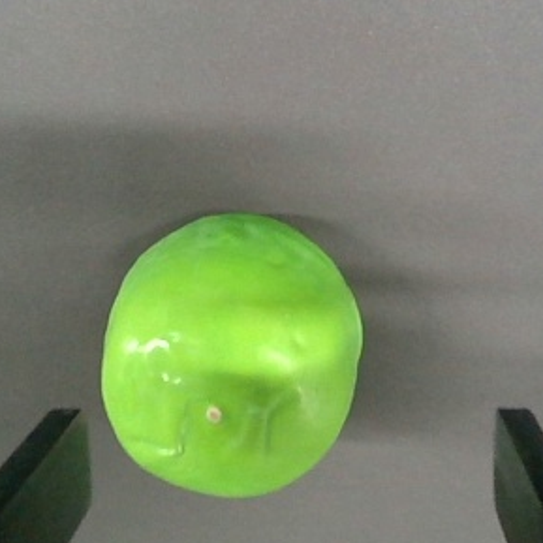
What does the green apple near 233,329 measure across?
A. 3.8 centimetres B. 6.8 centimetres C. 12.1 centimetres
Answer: B
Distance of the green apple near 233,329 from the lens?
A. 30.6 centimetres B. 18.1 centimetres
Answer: B
